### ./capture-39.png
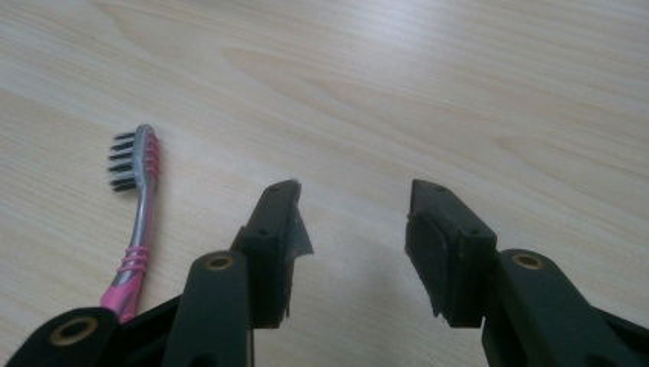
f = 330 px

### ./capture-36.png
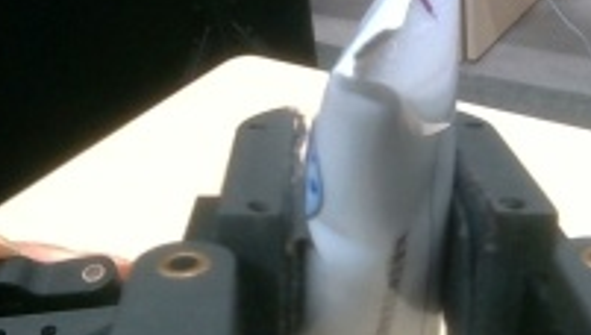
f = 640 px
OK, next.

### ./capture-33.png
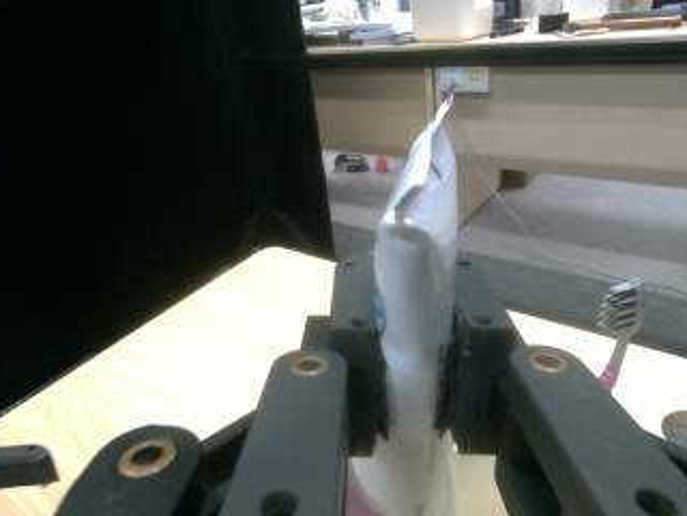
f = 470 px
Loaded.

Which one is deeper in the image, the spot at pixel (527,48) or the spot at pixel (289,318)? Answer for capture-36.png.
spot at pixel (527,48)
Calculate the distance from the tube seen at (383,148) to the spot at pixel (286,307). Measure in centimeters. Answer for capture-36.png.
2.5
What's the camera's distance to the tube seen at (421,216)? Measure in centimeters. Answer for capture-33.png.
7.3
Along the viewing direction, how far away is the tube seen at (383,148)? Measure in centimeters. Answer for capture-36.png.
7.4
